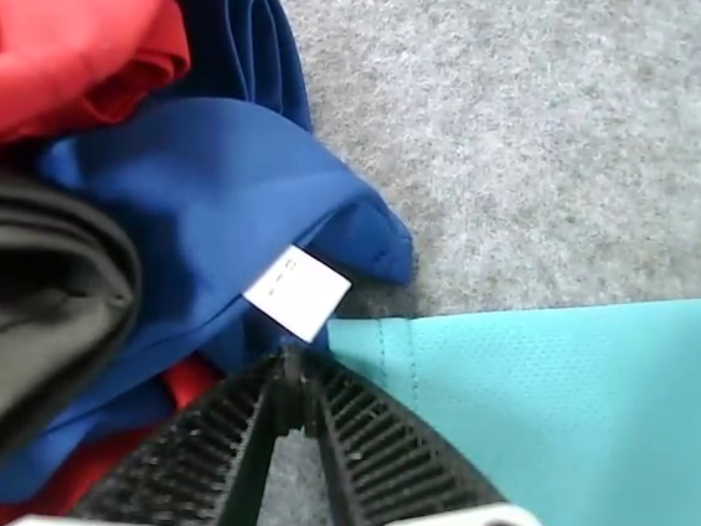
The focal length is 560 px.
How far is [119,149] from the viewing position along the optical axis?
118mm

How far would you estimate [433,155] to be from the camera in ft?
0.539

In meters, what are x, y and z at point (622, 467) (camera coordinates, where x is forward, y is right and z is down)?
(0.122, 0.057, 0.043)

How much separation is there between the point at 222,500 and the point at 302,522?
5.6 centimetres

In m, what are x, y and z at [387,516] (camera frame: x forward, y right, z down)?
(0.079, 0.005, 0.035)

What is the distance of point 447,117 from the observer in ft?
0.554

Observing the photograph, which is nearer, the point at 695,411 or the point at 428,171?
the point at 695,411

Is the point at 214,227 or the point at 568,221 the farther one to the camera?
the point at 568,221

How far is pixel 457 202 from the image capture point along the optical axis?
158 millimetres

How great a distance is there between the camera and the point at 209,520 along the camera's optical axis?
7.6cm

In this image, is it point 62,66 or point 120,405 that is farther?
point 120,405

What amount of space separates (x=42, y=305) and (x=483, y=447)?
0.303 ft

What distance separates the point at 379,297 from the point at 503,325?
1.28 inches

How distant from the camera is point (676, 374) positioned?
0.416 feet

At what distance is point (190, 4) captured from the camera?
0.135m

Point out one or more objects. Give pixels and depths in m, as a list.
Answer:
- blue shirt [187, 197]: 0.112 m
- black shirt [25, 297]: 0.090 m

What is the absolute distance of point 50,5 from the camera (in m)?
0.085

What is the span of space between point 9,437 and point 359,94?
0.133 meters
